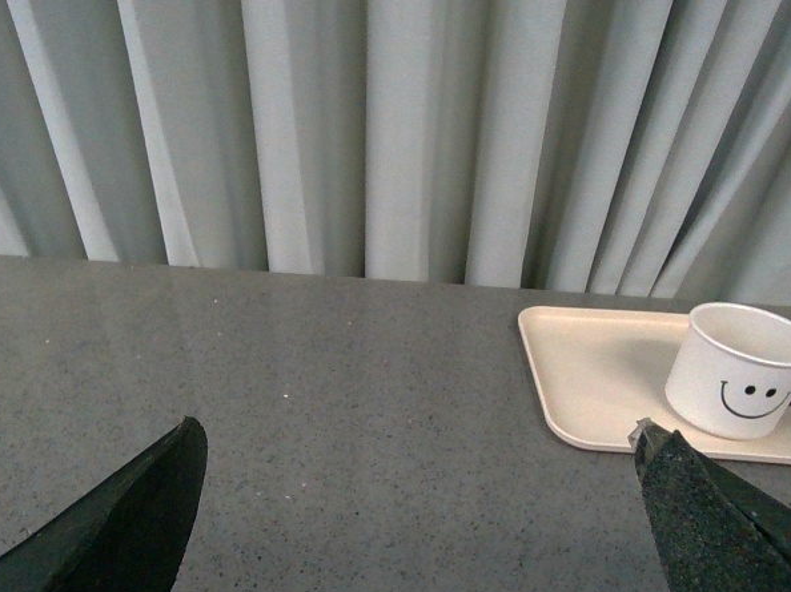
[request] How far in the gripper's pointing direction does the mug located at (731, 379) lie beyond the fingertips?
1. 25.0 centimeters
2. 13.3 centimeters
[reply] 1
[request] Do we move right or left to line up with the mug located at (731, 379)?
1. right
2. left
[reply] 1
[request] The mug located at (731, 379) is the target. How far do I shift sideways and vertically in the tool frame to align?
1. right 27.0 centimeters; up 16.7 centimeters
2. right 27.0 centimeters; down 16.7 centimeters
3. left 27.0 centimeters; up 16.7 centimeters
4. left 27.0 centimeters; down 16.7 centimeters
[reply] 2
